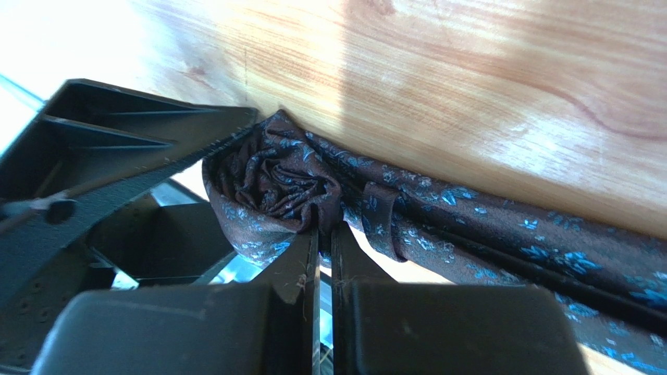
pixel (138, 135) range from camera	14 cm
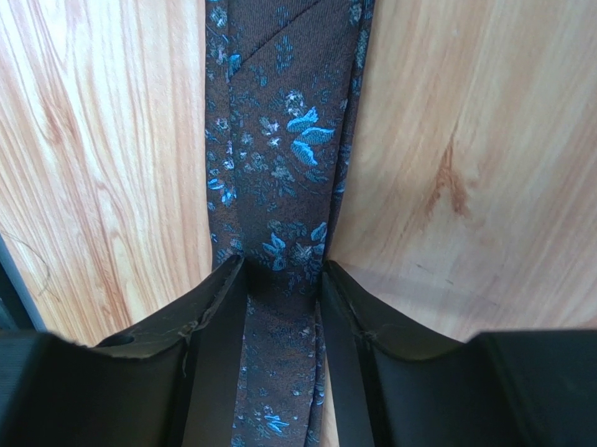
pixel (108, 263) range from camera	19 cm
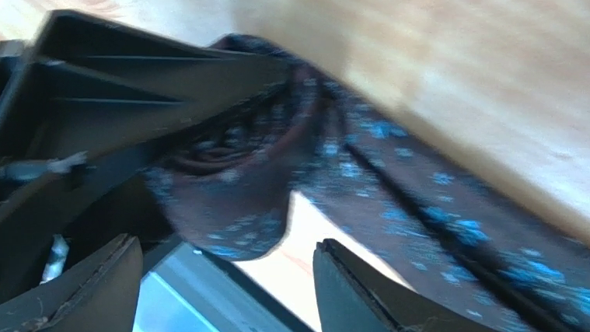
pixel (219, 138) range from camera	16 cm
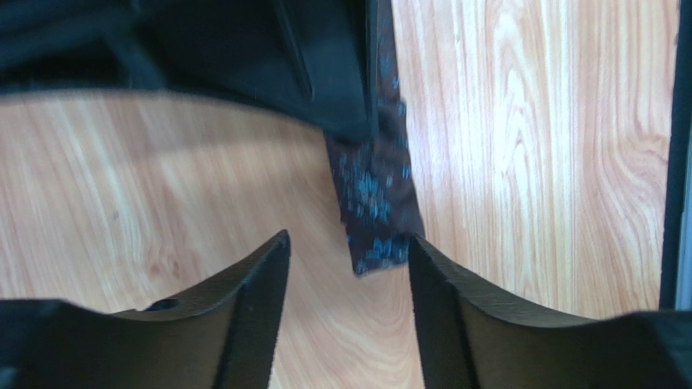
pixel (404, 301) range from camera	20 cm
